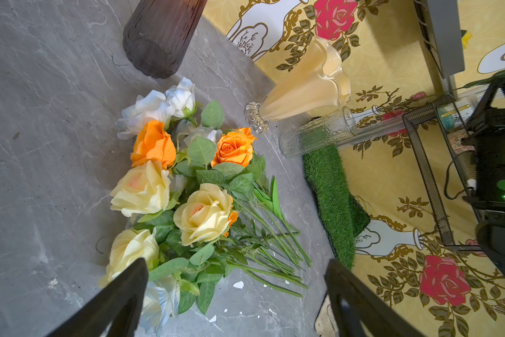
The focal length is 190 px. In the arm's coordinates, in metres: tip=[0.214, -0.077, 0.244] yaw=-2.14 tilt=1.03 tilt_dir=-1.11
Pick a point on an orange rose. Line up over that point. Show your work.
Orange rose: at (153, 146)
Spot straight below the gripper: (137, 251)
Error right in the picture ≈ -0.001 m
Error up in the picture ≈ 0.120 m
Picture right, in the arm's axes = (cos(yaw), sin(yaw)) = (cos(-2.14), sin(-2.14)) = (-0.539, -0.842)
Picture up, in the arm's axes = (-sin(yaw), cos(yaw)) = (0.842, -0.539)
Move = error right · picture right + error up · picture up = -0.001 · (-0.539, -0.842) + 0.120 · (0.842, -0.539) = (0.102, -0.064) m
New position = tip + move = (0.214, -0.077) + (0.102, -0.064) = (0.316, -0.141) m
Length of the move = √(0.102² + (-0.064)²) = 0.120 m
Lined up already (within 0.02 m)? 0.120 ≥ 0.02, so no
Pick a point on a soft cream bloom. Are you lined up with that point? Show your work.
Soft cream bloom: at (140, 194)
Spot straight below the gripper: (137, 251)
Error right in the picture ≈ -0.011 m
Error up in the picture ≈ 0.058 m
Picture right, in the arm's axes = (cos(yaw), sin(yaw)) = (cos(-2.14), sin(-2.14)) = (-0.539, -0.842)
Picture up, in the arm's axes = (-sin(yaw), cos(yaw)) = (0.842, -0.539)
Move = error right · picture right + error up · picture up = -0.011 · (-0.539, -0.842) + 0.058 · (0.842, -0.539) = (0.055, -0.022) m
New position = tip + move = (0.214, -0.077) + (0.055, -0.022) = (0.269, -0.099) m
Length of the move = √(0.055² + (-0.022)²) = 0.059 m
Lined up (within 0.02 m)? 0.059 ≥ 0.02, so no
